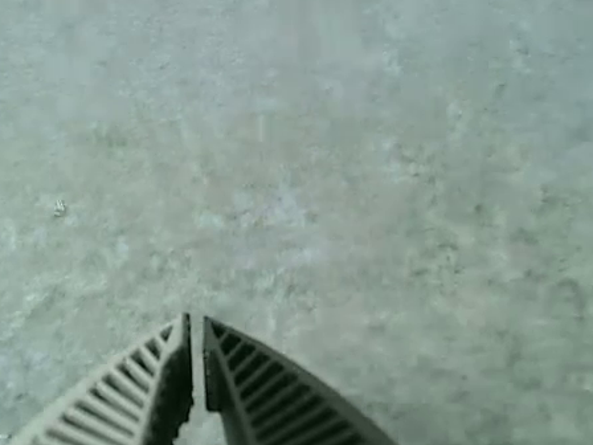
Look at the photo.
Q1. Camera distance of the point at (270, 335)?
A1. 8.7 inches

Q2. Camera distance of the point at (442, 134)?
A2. 11.4 inches

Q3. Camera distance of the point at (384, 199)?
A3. 10.4 inches

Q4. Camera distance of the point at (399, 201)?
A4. 10.3 inches

